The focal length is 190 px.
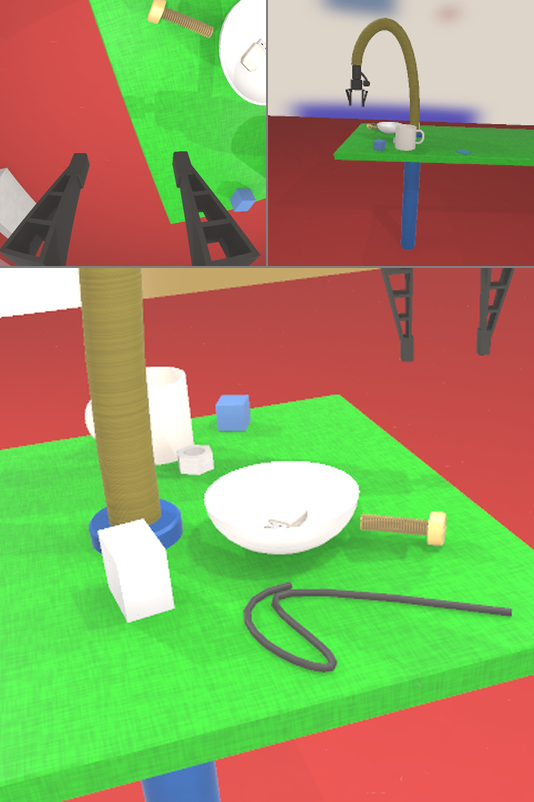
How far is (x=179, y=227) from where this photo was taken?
1642 millimetres

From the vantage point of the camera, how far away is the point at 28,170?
133.8cm

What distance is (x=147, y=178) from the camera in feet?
4.262

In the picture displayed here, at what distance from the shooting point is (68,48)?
0.868 metres

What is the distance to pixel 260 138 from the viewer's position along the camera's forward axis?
0.287 m

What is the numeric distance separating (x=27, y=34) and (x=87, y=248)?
2237 millimetres

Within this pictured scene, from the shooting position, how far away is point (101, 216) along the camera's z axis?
1582 mm

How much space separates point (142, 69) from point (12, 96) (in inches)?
42.93

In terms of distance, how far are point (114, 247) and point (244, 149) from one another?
211.1 cm

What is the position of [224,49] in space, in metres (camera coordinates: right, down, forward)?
(0.111, -0.102, 0.203)

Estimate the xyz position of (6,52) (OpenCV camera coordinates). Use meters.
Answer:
(-0.725, -0.446, 0.875)

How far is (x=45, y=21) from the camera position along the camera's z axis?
31.28 inches

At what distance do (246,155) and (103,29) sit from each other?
311 mm

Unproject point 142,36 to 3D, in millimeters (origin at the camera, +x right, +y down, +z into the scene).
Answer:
(10, -119, 219)

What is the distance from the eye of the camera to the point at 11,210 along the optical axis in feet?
4.127

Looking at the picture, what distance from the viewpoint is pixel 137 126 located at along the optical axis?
28.8cm
